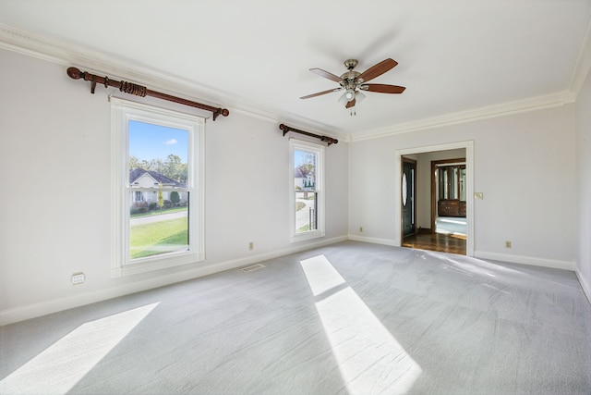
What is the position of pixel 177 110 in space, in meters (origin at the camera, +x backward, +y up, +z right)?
(-3.35, 1.14, -1.55)

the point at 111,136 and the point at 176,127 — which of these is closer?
the point at 111,136

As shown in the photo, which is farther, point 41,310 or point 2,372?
point 41,310

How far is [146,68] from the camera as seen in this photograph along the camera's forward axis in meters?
2.93

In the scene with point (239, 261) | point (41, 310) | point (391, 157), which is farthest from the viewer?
point (391, 157)

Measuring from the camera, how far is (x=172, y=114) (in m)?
3.28

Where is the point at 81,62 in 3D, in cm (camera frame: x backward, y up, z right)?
(-263, 139, -221)

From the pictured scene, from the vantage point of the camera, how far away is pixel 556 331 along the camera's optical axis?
2098 millimetres

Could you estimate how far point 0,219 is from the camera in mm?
2238

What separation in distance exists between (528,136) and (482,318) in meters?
3.35

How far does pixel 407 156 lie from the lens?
6.84 metres

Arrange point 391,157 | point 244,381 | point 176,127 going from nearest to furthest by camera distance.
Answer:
point 244,381 → point 176,127 → point 391,157

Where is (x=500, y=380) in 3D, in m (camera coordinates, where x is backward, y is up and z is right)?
(-1.58, -1.13, 1.27)

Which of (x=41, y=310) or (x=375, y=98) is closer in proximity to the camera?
(x=41, y=310)

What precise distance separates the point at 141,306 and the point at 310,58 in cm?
314

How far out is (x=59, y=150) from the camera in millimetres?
2520

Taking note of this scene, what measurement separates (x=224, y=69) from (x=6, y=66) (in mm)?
1925

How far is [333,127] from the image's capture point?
5500 mm

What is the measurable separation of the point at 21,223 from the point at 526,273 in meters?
5.96

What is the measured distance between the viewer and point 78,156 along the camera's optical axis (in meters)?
2.63

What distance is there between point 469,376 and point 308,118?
4276 millimetres

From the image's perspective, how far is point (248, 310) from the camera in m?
2.54

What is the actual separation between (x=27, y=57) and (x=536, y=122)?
647cm
